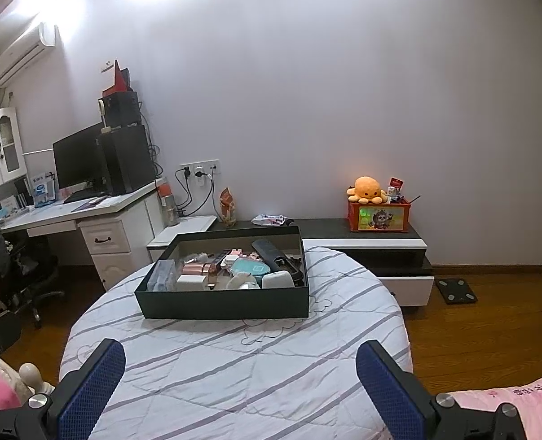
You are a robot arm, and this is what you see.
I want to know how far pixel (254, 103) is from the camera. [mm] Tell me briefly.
The distance between the lens and pixel (254, 103) is 1470 millimetres.
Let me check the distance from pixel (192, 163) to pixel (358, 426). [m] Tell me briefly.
A string stretched from pixel (192, 163) to pixel (358, 426) would measure 1.618 metres.
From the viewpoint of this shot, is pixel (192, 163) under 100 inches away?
Yes.
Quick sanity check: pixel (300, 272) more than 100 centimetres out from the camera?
No.
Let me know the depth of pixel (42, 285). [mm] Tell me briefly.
From the lens, pixel (42, 285) is about 1530 millimetres away.
